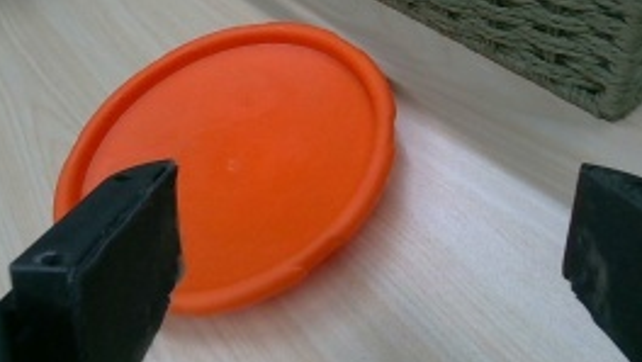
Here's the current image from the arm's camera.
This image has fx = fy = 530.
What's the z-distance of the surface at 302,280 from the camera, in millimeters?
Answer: Roughly 200 millimeters.
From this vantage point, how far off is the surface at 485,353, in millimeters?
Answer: Looks like 169 millimeters.
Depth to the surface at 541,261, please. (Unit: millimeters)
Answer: The surface at 541,261 sits about 180 millimeters away.
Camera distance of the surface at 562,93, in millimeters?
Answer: The depth is 212 millimeters.
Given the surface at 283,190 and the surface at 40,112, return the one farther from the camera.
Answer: the surface at 40,112
